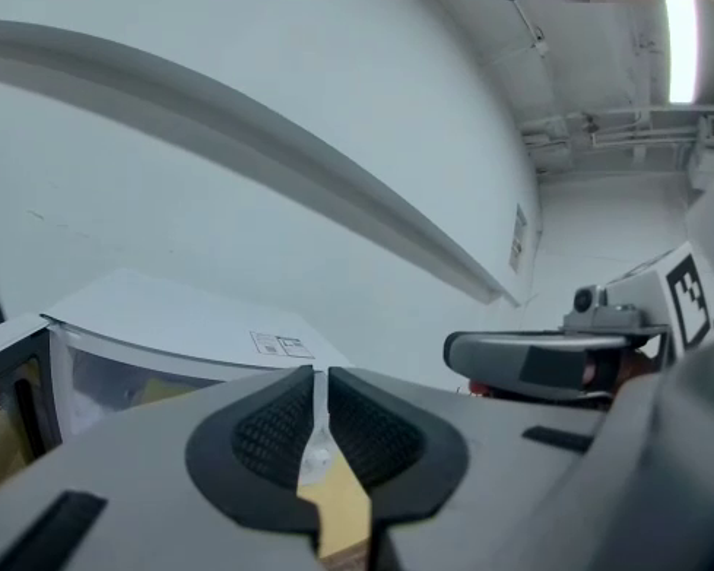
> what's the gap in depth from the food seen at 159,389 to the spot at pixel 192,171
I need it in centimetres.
About 19.8 centimetres
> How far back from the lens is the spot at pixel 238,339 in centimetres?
About 29.8 centimetres
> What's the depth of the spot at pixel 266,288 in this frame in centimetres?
About 71.2 centimetres
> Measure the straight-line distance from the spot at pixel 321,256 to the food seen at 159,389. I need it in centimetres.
About 65.2 centimetres
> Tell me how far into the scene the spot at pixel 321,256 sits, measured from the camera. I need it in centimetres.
About 82.2 centimetres
